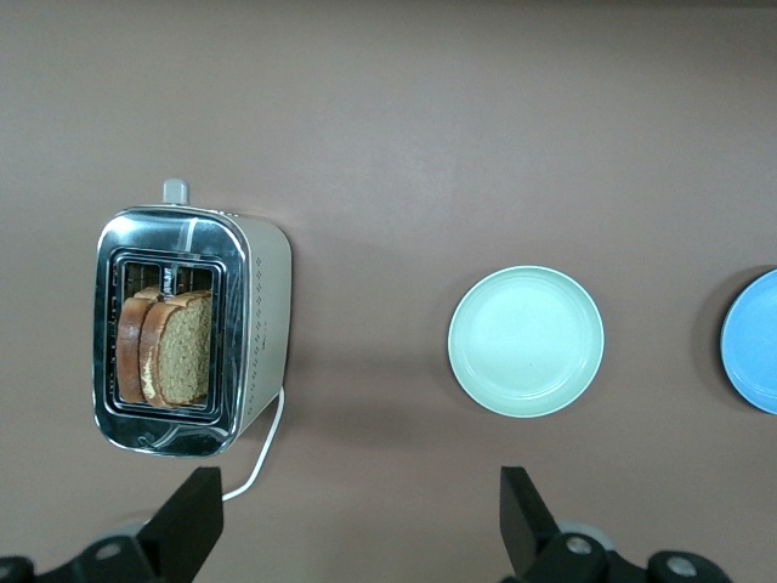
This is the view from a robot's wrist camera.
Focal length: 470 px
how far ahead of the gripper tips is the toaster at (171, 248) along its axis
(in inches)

Along the tool axis, the toaster at (171, 248) sits beyond the tool tip by 11.4 inches.

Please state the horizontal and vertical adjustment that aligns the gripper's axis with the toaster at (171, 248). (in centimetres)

The sideways and vertical offset from the gripper's axis to the toaster at (171, 248) is 20.0 centimetres to the left and 8.3 centimetres up.

